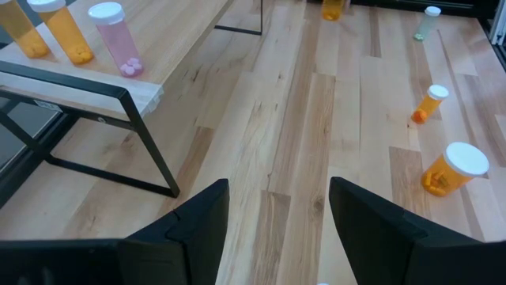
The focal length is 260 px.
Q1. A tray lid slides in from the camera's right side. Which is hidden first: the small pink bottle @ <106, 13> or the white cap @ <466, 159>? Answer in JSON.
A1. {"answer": "the white cap"}

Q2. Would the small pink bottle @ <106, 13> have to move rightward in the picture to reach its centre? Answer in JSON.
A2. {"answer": "yes"}

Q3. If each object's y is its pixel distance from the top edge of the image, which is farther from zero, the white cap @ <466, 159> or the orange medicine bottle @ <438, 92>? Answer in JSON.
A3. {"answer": "the white cap"}

